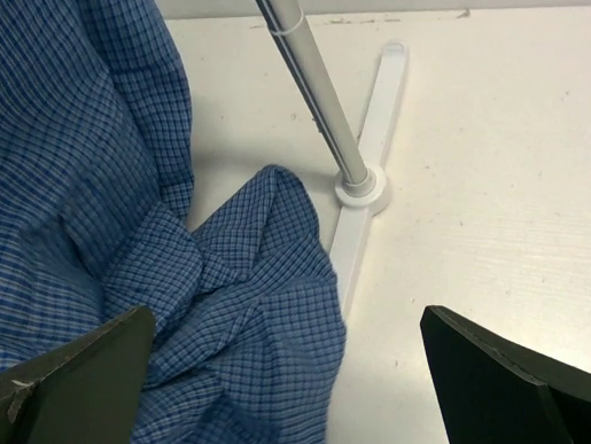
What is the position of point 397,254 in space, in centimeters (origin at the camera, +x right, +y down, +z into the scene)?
(10.3, 3.4, 47.1)

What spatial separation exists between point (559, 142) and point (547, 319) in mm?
186

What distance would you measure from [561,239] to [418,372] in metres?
0.19

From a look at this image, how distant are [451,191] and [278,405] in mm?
282

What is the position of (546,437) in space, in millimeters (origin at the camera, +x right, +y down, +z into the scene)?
(43, 37, 77)

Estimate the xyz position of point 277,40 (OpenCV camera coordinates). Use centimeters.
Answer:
(-1.3, -11.2, 28.8)

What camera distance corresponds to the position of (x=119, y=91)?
37.5cm

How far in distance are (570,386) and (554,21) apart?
0.57 metres

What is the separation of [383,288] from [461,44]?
1.022ft

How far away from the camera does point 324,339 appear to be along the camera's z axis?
1.325 ft

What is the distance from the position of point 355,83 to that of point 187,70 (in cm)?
24.1

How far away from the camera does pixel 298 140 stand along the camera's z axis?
21.87 inches

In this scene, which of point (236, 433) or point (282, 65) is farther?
point (282, 65)

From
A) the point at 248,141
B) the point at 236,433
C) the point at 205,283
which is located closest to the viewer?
the point at 236,433

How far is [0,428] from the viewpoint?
0.07 m

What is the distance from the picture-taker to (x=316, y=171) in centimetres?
53.3

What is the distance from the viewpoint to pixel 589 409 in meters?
0.07

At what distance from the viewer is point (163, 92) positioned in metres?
0.39

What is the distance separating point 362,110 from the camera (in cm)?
54.9

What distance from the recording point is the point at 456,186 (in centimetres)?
48.4

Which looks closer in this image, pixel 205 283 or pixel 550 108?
pixel 205 283

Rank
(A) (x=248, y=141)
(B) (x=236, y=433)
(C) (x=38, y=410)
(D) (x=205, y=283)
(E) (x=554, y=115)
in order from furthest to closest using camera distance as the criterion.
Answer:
(A) (x=248, y=141)
(E) (x=554, y=115)
(D) (x=205, y=283)
(B) (x=236, y=433)
(C) (x=38, y=410)

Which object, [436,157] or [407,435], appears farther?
[436,157]
